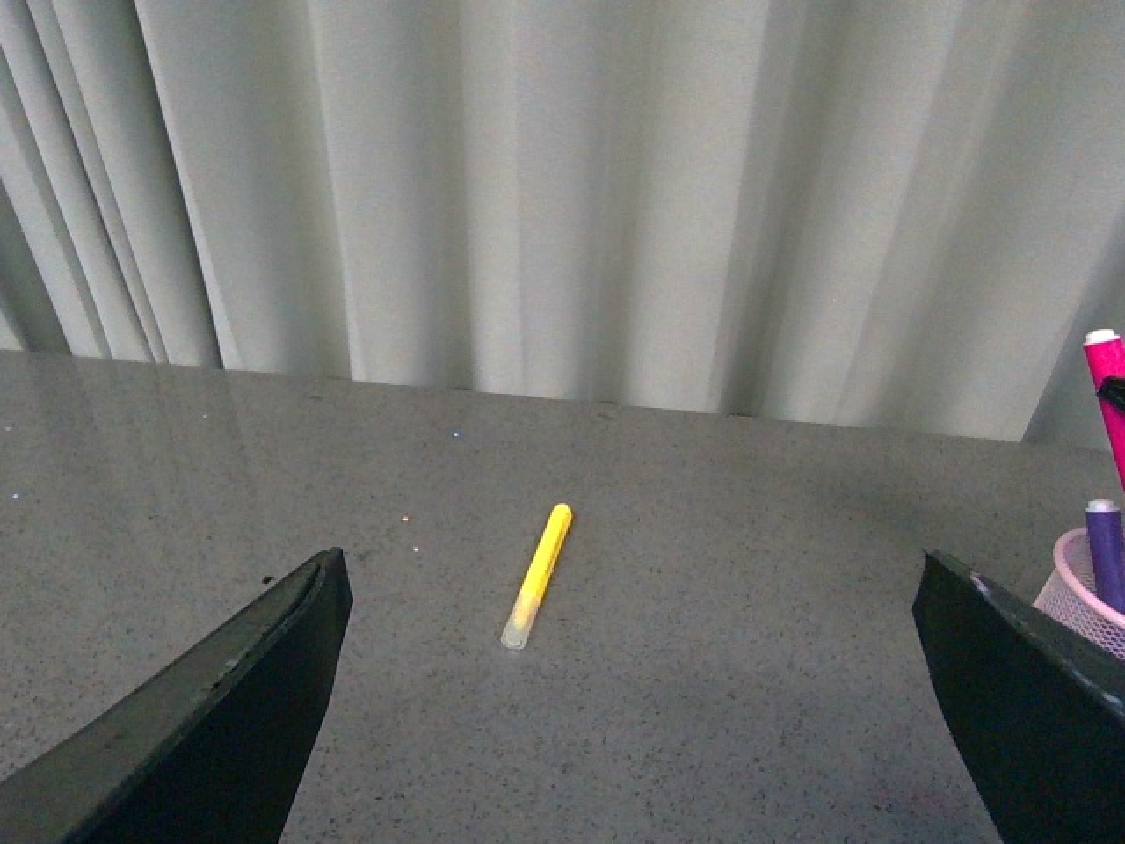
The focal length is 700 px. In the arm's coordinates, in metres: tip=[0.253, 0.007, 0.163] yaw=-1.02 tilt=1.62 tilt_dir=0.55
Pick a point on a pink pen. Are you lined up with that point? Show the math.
Pink pen: at (1103, 347)
Where the gripper would land if lowered straight down: below the picture
Error right in the picture ≈ 0.240 m
Error up in the picture ≈ 0.217 m
Picture right, in the arm's axes = (cos(yaw), sin(yaw)) = (cos(-1.02), sin(-1.02)) = (0.523, -0.852)
Picture up, in the arm's axes = (-sin(yaw), cos(yaw)) = (0.852, 0.523)
Move = error right · picture right + error up · picture up = 0.240 · (0.523, -0.852) + 0.217 · (0.852, 0.523) = (0.310, -0.091) m
Goal = tip + move = (0.253, 0.007) + (0.310, -0.091) = (0.563, -0.084) m
Length of the move = √(0.310² + (-0.091)²) = 0.323 m
Lined up (within 0.02 m)? 0.323 ≥ 0.02, so no
